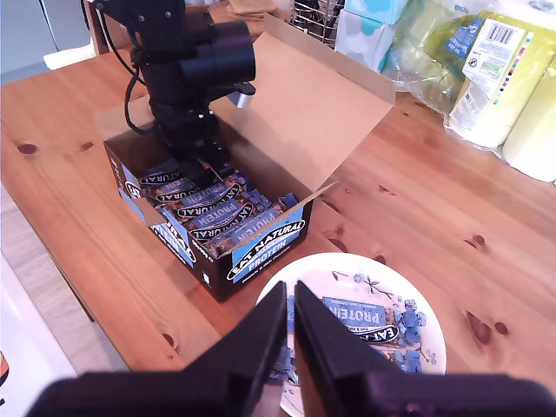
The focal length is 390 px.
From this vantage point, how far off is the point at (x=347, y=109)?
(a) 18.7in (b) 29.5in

a

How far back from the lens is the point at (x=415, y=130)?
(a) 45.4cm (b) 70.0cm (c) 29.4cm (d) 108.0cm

b

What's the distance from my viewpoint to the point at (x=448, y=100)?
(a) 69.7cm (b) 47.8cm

a

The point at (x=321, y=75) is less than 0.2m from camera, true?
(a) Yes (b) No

b

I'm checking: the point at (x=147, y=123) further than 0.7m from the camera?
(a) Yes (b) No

b

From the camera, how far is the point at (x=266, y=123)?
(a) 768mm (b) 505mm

b

